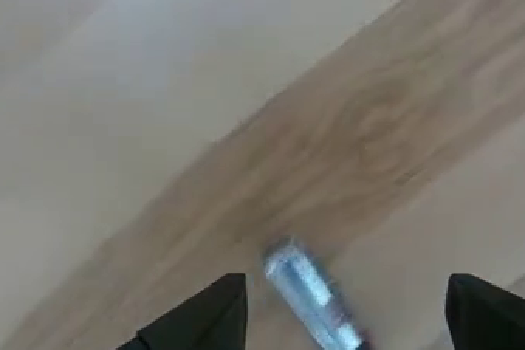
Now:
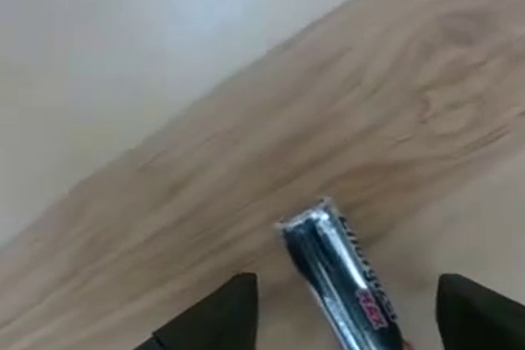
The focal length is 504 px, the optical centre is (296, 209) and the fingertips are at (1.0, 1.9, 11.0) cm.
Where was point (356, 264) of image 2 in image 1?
[320, 285]
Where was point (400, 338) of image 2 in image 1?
[357, 331]
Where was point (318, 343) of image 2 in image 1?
[297, 337]
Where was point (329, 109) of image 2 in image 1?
[286, 166]
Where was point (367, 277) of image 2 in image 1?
[329, 292]
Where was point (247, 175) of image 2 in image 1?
[229, 223]
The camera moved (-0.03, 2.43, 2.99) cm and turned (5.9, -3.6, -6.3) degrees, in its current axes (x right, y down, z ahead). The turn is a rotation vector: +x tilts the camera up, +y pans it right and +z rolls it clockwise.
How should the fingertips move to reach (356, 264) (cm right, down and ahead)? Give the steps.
Same point in image 1: (320, 285)
Lens distortion: small
Corrected for the turn = (320, 285) rotated by (-5.9, 3.6, 6.3) degrees = (341, 344)
Parallax in y = 344 − 264 = 80 px
Pixels from centre = 344 − 209 = 135 px
Depth = (focal length × move down − pixels from centre × move ahead) ÷ parallax = (504 × 2.43 − 135 × 2.99) ÷ 80 = (1224.72 − 403.65) ÷ 80 = 821.07 ÷ 80 = 10.3 cm
Right of the camera = (x − centre x) × depth ÷ focal length = (356 − 296) × 10.3 ÷ 504 = 1.2 cm
Down from the camera = (y − centre y) × depth ÷ focal length = (264 − 209) × 10.3 ÷ 504 = 1.1 cm
Offset = (right, down, depth) − fingertips = (1.2, 1.1, 10.3) − (1.0, 1.9, 11.0) = (0.2, -0.8, -0.7) cm
Would closing now pinch that exact spot? maybe
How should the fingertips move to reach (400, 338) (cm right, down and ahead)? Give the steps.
Same point in image 1: (357, 331)
Lens distortion: small
Corrected for the turn = (357, 331) rotated by (-5.9, 3.6, 6.3) degrees = (375, 397)
Parallax in y = 397 − 338 = 59 px
Pixels from centre = 397 − 209 = 188 px
Depth = (focal length × move down − pixels from centre × move ahead) ÷ parallax = (504 × 2.43 − 188 × 2.99) ÷ 59 = (1224.72 − 562.12) ÷ 59 = 662.6 ÷ 59 = 11.2 cm
Right of the camera = (x − centre x) × depth ÷ focal length = (400 − 296) × 11.2 ÷ 504 = 2.3 cm
Down from the camera = (y − centre y) × depth ÷ focal length = (338 − 209) × 11.2 ÷ 504 = 2.9 cm
Offset = (right, down, depth) − fingertips = (2.3, 2.9, 11.2) − (1.0, 1.9, 11.0) = (1.3, 1.0, 0.2) cm
Would closing now pinch that exact spot? maybe
